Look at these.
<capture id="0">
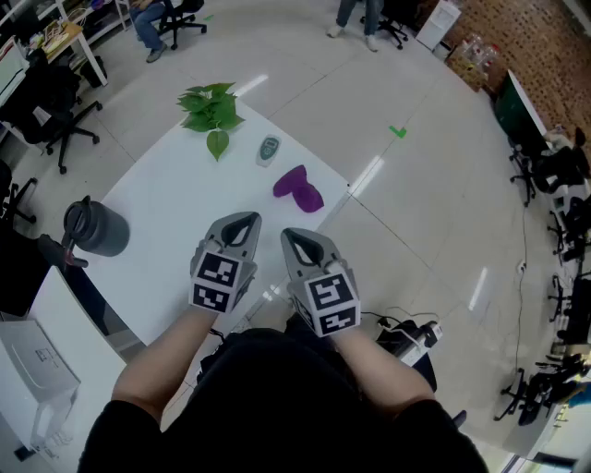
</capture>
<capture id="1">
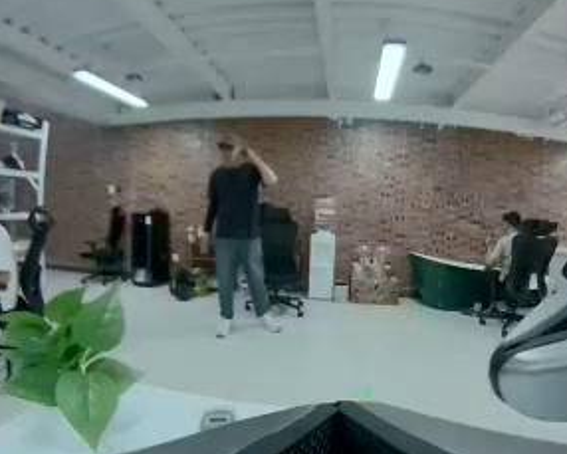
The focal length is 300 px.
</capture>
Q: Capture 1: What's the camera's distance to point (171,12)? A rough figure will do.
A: around 2.5 m
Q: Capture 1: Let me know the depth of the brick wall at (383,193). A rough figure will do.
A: around 3.8 m
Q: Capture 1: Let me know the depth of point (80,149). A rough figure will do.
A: around 4.6 m
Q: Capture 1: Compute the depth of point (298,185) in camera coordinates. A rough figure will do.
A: around 4.0 m
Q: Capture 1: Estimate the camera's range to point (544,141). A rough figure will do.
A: around 3.5 m
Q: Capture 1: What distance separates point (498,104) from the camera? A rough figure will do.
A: around 3.3 m
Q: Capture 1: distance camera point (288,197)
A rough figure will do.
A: around 4.0 m
